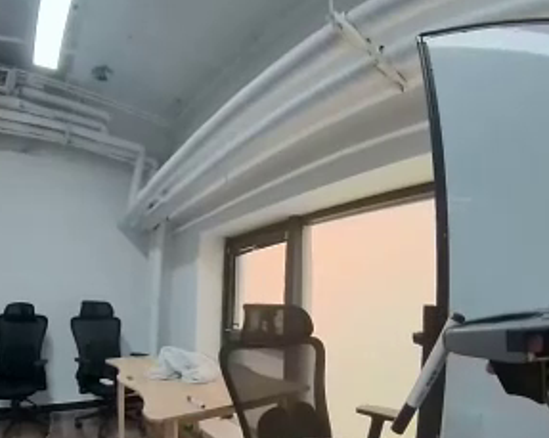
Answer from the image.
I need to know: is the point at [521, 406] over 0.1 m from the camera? yes
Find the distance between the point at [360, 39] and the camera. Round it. 0.9 m
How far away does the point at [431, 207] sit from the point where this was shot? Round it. 1.4 m
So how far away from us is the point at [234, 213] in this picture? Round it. 2.2 m
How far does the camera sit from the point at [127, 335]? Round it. 2.8 m
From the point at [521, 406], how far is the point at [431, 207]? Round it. 1.3 m
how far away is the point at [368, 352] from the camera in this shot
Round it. 1.5 m
